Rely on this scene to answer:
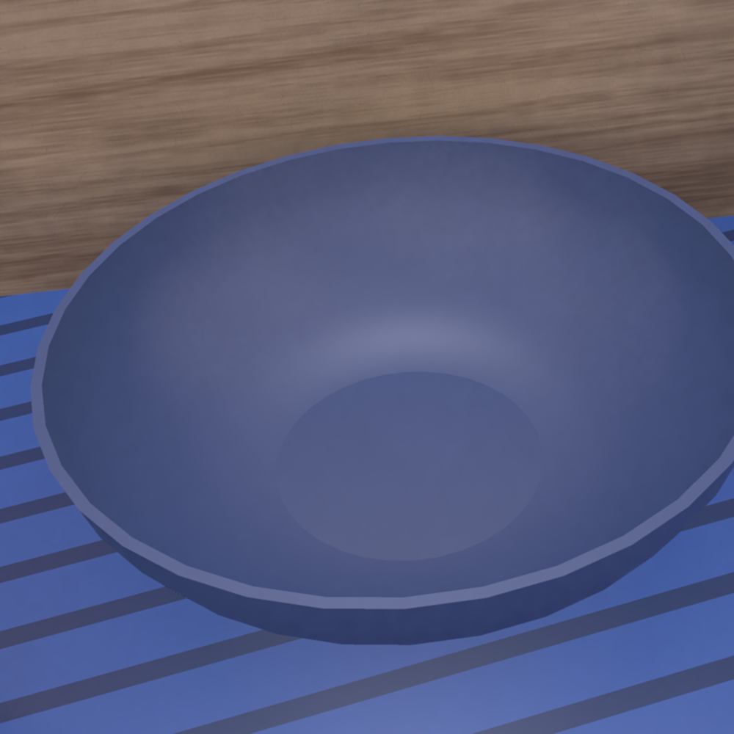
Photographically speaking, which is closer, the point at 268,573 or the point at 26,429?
the point at 268,573

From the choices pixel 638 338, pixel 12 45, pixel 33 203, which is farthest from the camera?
pixel 33 203

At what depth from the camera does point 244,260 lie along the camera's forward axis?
15.52 inches

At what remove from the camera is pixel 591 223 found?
1.243 ft

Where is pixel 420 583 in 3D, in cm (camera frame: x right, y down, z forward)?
(1.4, 5.7, 31.8)

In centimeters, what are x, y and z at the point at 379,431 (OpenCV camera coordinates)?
(0.4, 2.0, 36.7)

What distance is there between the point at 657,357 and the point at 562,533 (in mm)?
64

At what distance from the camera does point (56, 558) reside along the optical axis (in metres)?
0.34

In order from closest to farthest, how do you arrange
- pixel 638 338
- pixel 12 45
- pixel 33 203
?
pixel 638 338
pixel 12 45
pixel 33 203

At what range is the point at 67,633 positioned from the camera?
0.32 meters

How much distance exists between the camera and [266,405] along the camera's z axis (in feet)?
1.24

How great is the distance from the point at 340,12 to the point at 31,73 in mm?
103

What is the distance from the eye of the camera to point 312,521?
0.34 meters

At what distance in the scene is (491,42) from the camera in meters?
0.39

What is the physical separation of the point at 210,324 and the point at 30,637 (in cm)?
11.4

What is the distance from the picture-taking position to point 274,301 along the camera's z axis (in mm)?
396

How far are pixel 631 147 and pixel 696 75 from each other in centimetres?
3.3

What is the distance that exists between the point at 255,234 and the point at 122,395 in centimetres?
7.6

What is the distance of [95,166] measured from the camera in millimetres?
416

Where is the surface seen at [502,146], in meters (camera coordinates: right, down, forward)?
(0.044, -0.071, 0.387)

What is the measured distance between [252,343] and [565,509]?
118 mm

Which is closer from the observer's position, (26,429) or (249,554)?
(249,554)
